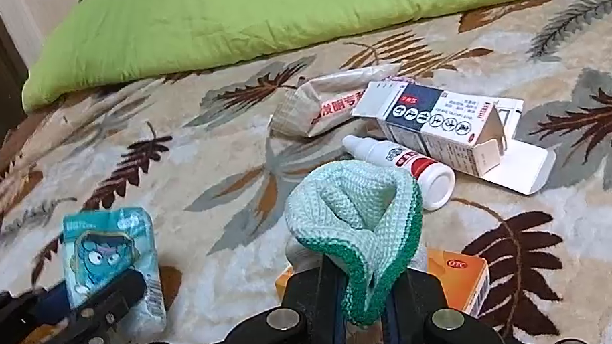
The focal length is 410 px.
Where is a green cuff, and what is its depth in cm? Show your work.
Location: (355, 224)
Edges: (328, 256), (422, 195)
Size in pixels = sqrt((422 - 328)^2 + (256 - 195)^2) = 112 px
Actual size: about 2.9 cm
Distance = focal length * actual size / size in pixels = 410 * 2.9 / 112 = 10.6 cm
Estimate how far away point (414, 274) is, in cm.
9.8
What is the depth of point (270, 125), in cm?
37.7
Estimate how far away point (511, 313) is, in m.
0.175
